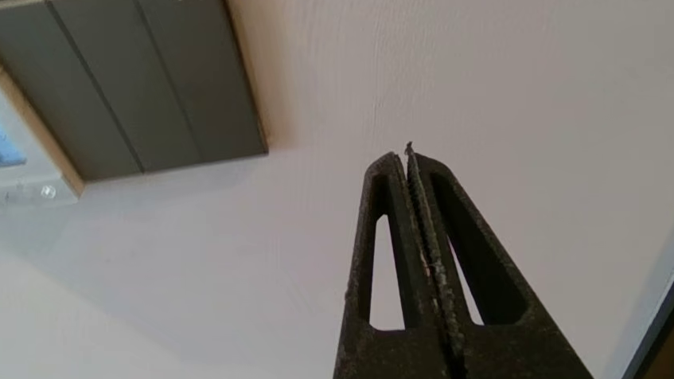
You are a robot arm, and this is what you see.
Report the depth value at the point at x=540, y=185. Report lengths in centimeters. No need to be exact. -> 25 cm
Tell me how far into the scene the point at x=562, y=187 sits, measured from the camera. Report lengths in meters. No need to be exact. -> 0.25 m
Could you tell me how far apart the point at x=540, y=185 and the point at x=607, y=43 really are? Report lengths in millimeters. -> 73 mm
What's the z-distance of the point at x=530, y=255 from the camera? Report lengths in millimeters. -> 285 mm
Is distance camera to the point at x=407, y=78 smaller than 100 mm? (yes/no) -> No
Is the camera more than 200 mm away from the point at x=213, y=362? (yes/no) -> Yes
